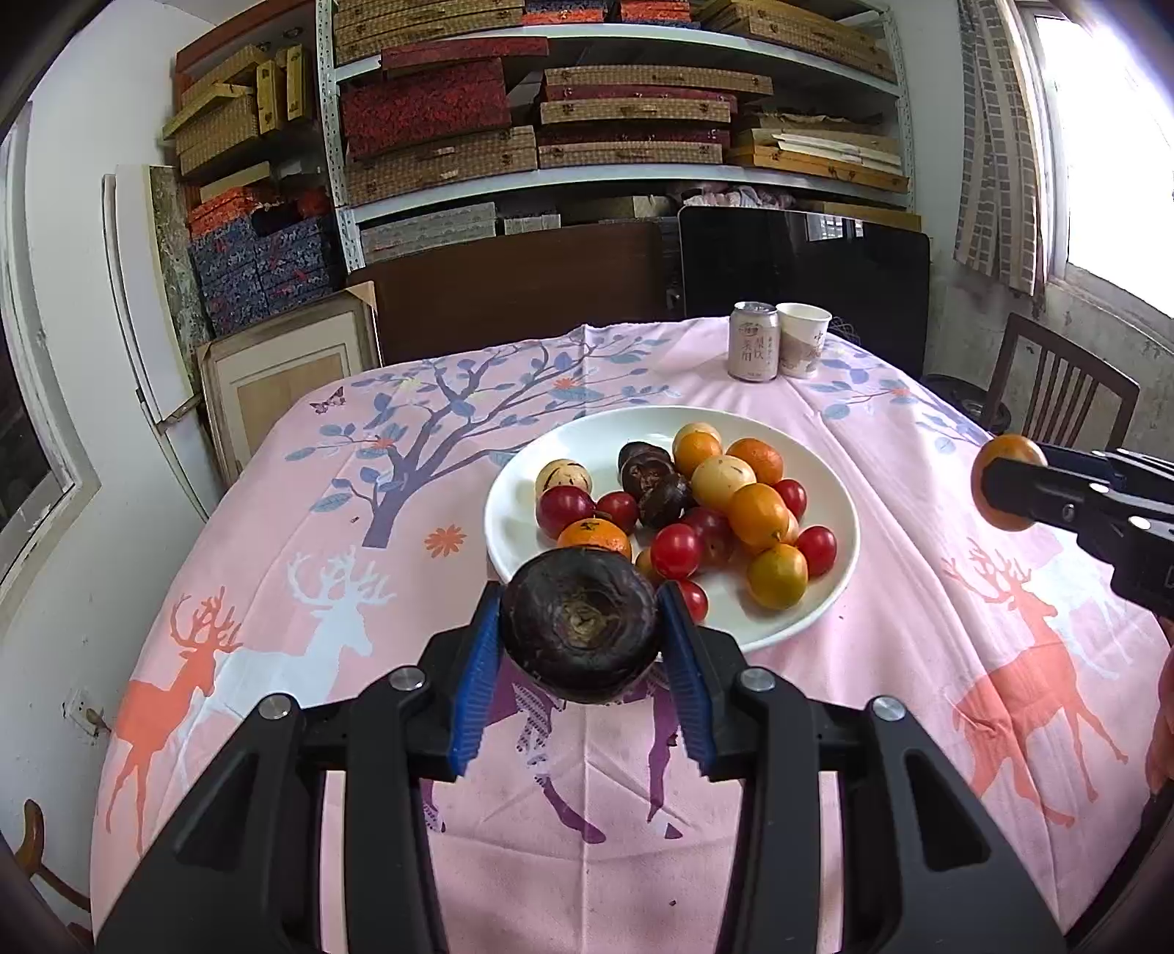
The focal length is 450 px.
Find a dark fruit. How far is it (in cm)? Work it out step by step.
Position in the image: (577, 627)
Edges: (529, 560), (632, 681)
Apparent size = √((632 − 529)² + (681 − 560)²) = 159 px
Actual size ≈ 4.0 cm
Distance = focal length × actual size ÷ apparent size = 450 × 4.0 ÷ 159 = 11.3 cm
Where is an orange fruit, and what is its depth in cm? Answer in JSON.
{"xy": [756, 452], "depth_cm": 31.3}
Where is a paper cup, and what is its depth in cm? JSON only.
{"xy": [800, 323], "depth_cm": 47.4}
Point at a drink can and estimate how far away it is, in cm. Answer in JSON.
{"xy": [752, 359], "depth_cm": 50.3}
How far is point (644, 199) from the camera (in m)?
1.14
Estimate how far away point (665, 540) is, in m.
0.24
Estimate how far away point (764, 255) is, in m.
1.09
